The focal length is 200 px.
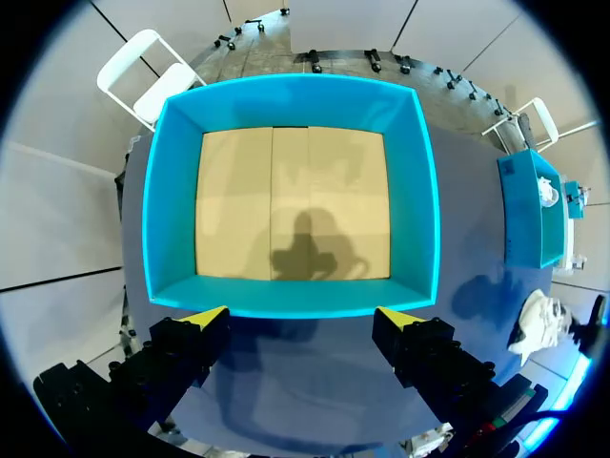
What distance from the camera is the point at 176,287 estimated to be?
24.8 centimetres

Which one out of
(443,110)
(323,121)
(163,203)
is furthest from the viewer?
(443,110)

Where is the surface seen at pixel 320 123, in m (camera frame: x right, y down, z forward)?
(0.032, -0.200, 0.327)

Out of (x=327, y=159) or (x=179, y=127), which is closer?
(x=179, y=127)

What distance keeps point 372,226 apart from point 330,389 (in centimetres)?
36.1

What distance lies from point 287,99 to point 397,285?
33.5 cm

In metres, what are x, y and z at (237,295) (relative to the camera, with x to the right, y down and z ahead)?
(-0.088, 0.083, 0.253)

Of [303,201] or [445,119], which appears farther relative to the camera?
[445,119]

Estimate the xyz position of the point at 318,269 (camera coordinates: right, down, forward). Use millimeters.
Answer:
(27, 61, 341)

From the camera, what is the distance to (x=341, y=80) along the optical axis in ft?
0.684

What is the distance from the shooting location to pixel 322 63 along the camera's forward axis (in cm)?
113.5

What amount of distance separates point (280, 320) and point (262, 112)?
14.36 inches

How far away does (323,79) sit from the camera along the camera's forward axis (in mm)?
210

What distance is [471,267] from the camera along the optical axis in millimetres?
348

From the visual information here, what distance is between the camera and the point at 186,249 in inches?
12.09

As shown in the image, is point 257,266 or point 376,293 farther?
point 257,266

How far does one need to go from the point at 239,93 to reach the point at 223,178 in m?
0.158

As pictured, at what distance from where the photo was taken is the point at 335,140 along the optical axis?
0.339 m

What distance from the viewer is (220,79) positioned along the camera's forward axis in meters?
1.136

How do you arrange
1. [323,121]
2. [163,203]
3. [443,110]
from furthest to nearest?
[443,110], [323,121], [163,203]

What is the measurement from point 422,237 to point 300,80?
265 mm

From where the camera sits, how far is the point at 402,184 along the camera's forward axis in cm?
28.7

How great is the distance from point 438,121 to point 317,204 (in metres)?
1.567
